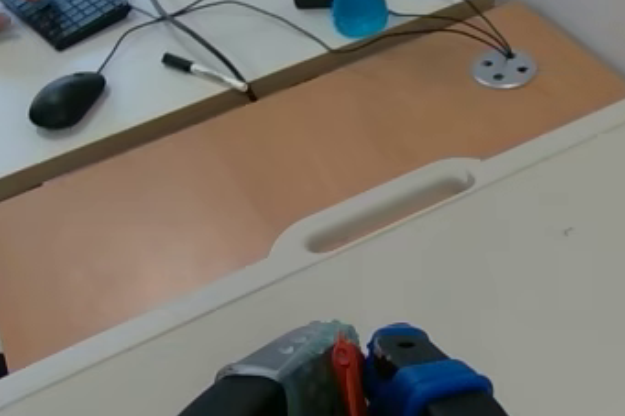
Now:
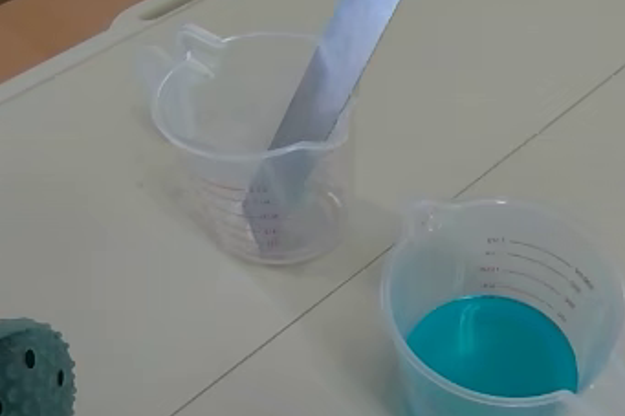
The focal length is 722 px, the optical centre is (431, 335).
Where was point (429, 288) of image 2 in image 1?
out of view
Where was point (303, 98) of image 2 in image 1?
out of view
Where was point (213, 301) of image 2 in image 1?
out of view
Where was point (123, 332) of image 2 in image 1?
out of view
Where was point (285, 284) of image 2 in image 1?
out of view
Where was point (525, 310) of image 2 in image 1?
out of view
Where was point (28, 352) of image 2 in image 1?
on the gripper
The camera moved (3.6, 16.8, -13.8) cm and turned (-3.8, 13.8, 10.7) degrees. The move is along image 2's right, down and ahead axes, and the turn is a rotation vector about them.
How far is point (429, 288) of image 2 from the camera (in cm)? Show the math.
Same point in image 1: out of view, so can't triangulate
Depth ≈ 31.1 cm
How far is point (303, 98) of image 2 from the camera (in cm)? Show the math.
Same point in image 1: out of view, so can't triangulate
Depth ≈ 35.1 cm
